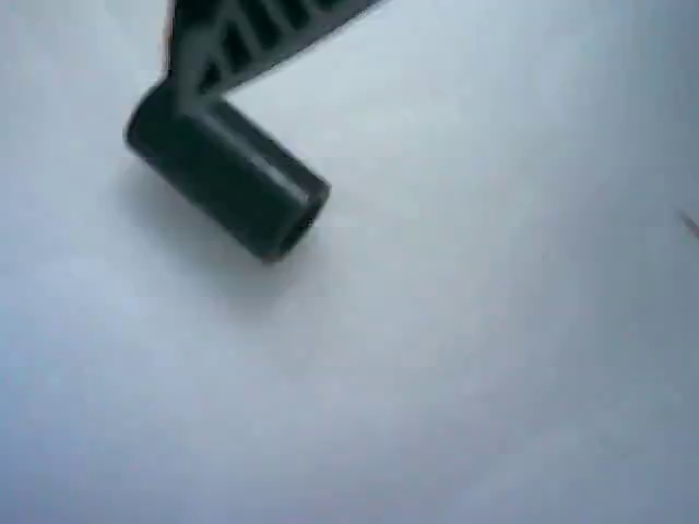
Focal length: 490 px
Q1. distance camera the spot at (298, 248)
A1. about 8.8 inches

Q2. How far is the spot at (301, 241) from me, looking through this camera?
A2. about 8.8 inches

